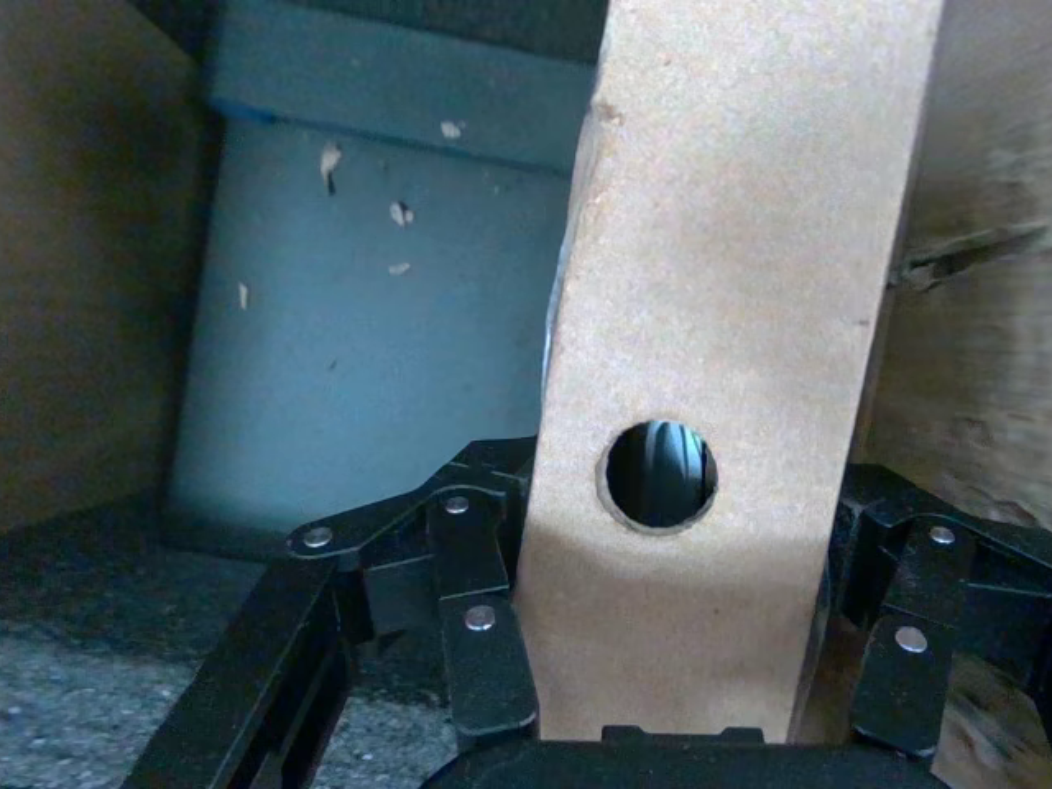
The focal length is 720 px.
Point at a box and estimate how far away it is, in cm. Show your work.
Pixel: (724, 298)
Edges: (553, 332), (861, 393)
Apparent size = √((861 − 553)² + (393 − 332)²) = 314 px
Physical size ≈ 5.0 cm
Distance = focal length × physical size / apparent size = 720 × 5.0 / 314 = 11.5 cm
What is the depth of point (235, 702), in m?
0.078
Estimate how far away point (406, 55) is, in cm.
26.7
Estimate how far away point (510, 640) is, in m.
0.087
